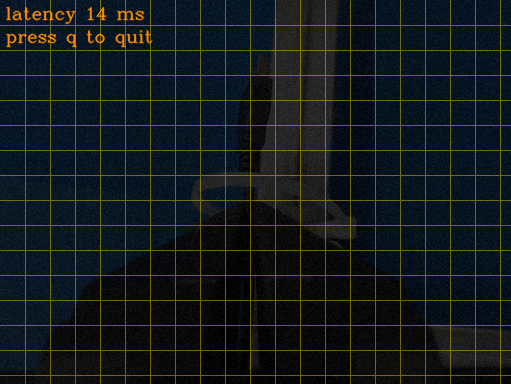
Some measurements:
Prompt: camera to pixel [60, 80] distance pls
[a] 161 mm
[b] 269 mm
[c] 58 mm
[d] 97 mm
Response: b

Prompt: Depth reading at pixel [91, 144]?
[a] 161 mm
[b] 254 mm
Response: b

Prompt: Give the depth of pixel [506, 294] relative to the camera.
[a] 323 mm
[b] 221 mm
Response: b

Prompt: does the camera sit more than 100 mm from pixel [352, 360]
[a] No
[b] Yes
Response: a

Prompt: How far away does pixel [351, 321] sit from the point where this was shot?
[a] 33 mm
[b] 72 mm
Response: b

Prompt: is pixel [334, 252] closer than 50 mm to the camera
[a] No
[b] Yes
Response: a

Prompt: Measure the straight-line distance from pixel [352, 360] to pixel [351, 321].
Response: 7 mm

